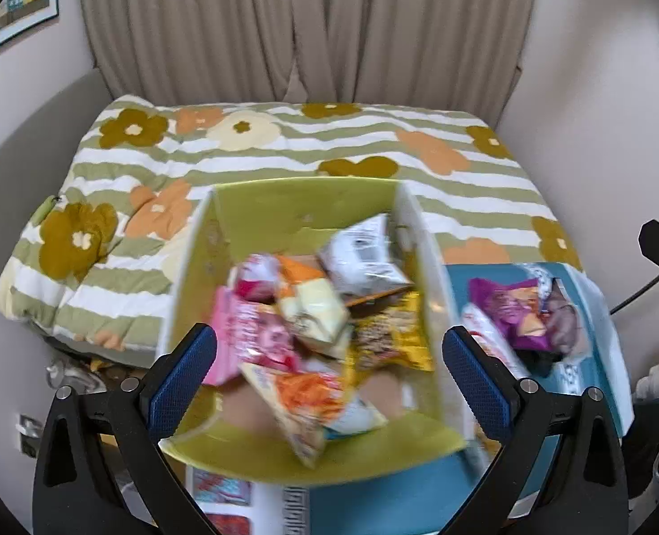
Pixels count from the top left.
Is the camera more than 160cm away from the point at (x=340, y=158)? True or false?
false
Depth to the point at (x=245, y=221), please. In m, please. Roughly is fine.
0.35m
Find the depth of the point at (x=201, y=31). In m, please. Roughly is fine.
0.80m
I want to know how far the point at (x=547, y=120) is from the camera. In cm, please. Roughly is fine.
81cm
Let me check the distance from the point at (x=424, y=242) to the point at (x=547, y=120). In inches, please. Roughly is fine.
47in
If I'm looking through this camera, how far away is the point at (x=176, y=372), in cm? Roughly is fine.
7cm
